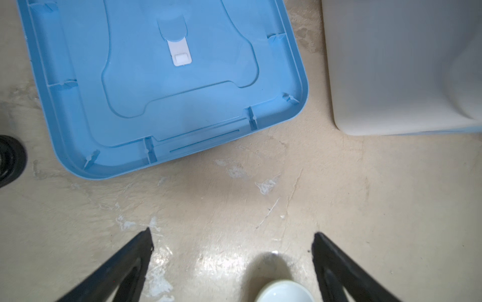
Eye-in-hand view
To bring the blue lid within the gripper's grasp, should the gripper travel toward the camera image's left side? Return JSON.
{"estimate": "yes"}
After a quarter turn to the right, which edge would the blue lid be closer to, the bottom or top? Return JSON.
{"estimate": "top"}
